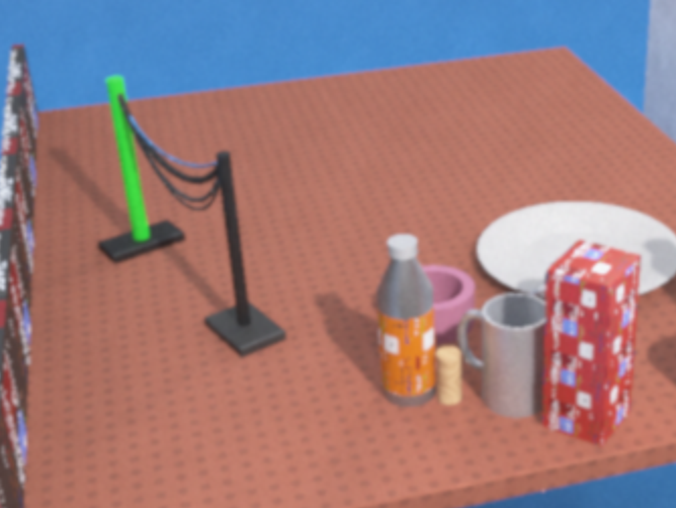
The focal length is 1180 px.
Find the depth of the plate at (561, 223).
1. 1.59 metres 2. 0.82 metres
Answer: 1
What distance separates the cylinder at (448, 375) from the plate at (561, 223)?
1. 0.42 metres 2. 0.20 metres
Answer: 1
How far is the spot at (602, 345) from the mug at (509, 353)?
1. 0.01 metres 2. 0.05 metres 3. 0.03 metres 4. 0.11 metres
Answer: 4
